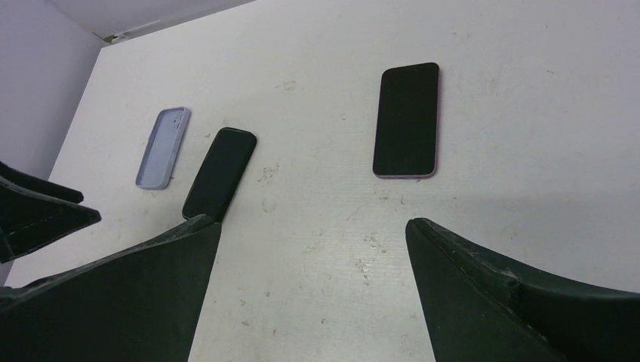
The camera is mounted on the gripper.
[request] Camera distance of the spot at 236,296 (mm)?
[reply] 410 mm
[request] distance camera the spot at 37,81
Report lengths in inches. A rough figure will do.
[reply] 29 in
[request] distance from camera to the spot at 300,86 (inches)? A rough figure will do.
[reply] 19 in
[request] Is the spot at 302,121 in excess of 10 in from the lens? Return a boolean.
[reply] true
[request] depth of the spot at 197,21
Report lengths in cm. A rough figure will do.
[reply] 68 cm
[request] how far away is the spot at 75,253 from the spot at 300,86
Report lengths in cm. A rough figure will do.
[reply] 50 cm
